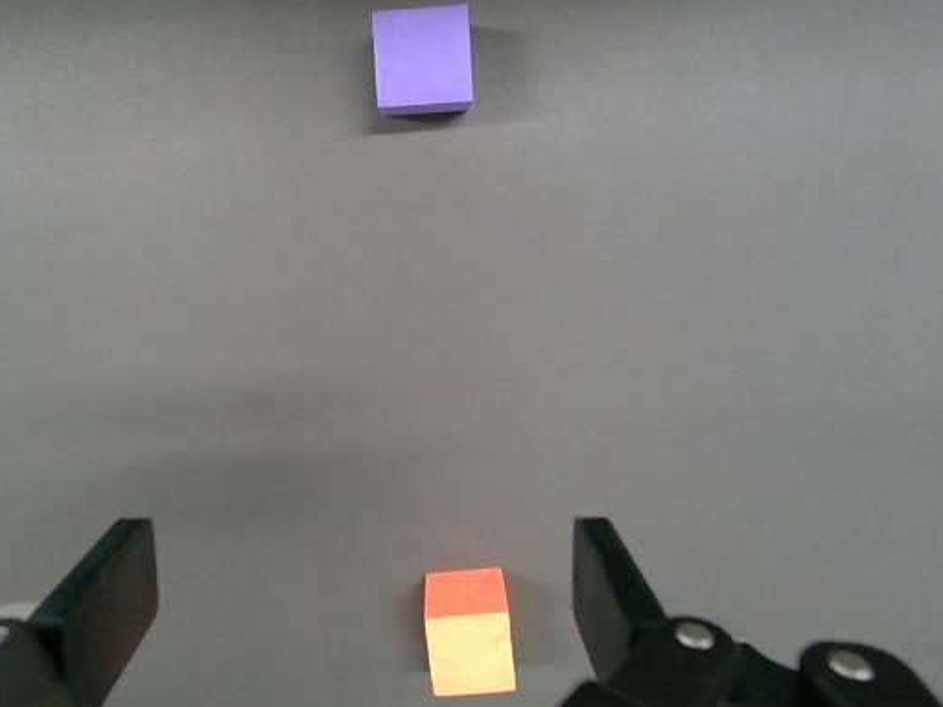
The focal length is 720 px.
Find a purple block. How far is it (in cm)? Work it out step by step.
Pixel: (419, 45)
Endpoints: (419, 8), (426, 113)
Apparent span = √((426 - 419)² + (113 - 8)²) = 105 px
Actual span ≈ 6.5 cm
Distance from the camera = focal length × actual span / apparent span = 720 × 6.5 / 105 = 44.6 cm
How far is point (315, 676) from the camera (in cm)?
58.2
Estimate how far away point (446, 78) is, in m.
0.456
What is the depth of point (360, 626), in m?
0.574
